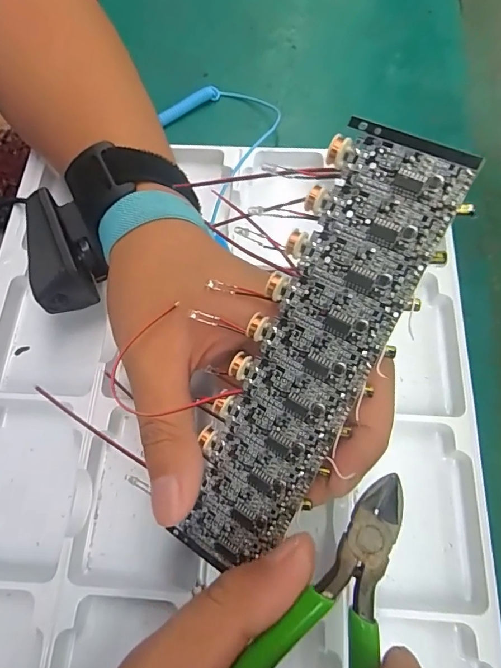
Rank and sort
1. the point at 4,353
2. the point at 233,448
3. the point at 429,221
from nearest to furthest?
1. the point at 429,221
2. the point at 233,448
3. the point at 4,353

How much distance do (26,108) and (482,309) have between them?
0.31 metres

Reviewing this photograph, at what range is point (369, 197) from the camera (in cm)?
13.9

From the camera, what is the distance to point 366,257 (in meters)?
0.14

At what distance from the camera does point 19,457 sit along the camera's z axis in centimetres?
24.2

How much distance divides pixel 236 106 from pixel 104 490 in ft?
0.94

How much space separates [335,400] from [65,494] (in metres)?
0.17

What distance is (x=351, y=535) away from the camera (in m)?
0.13

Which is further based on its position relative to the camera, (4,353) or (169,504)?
(4,353)

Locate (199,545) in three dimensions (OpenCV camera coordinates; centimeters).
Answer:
(-2.0, 8.3, 17.2)

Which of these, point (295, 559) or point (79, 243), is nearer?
point (295, 559)

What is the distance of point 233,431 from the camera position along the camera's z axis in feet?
0.54

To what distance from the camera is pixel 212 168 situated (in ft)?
1.02

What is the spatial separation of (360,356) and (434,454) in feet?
0.41

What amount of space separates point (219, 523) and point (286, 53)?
35.1cm

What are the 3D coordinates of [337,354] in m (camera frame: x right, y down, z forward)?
(0.029, 0.007, 0.146)

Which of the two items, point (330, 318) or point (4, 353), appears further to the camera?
point (4, 353)

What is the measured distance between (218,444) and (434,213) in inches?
4.26

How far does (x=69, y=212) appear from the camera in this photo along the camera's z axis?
0.772ft

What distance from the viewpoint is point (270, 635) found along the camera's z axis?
0.13m

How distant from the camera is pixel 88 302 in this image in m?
0.24

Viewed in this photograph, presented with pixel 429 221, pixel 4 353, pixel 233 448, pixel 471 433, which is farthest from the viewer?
pixel 4 353

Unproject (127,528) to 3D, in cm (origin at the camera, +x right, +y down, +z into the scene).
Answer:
(-6.4, 10.1, 22.7)
